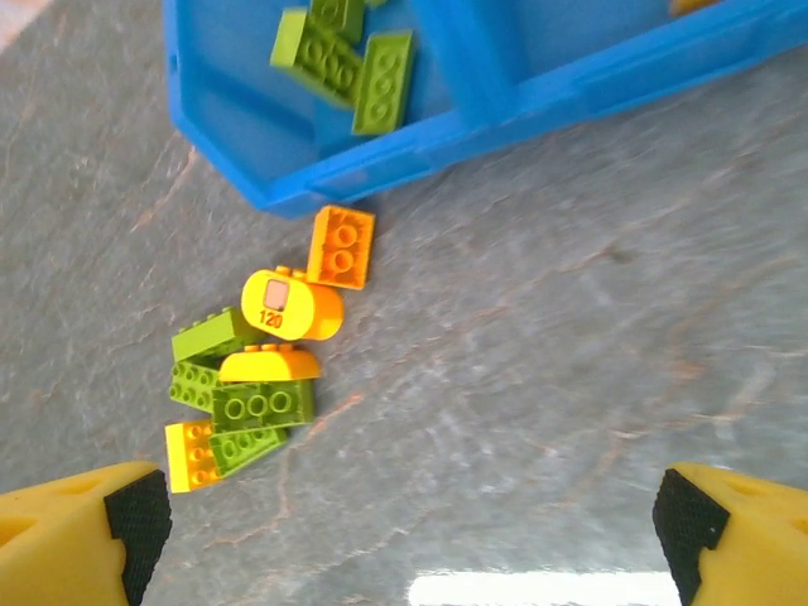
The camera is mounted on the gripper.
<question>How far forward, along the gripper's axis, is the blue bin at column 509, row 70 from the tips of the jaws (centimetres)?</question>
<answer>18.3cm.</answer>
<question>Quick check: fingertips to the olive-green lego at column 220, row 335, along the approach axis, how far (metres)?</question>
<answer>0.226m.</answer>
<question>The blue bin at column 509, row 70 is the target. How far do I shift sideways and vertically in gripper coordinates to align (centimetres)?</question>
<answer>4.6cm to the right and 6.8cm up.</answer>
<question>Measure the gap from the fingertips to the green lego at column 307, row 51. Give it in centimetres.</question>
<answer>26.9cm.</answer>
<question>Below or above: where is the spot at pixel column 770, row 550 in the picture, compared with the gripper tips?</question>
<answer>Below.</answer>
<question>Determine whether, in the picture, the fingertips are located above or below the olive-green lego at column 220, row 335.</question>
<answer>Below.</answer>
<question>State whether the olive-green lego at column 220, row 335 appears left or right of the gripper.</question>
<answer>Left.</answer>
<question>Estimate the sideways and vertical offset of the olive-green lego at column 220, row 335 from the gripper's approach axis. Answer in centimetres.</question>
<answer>13.1cm to the left and 9.9cm down.</answer>
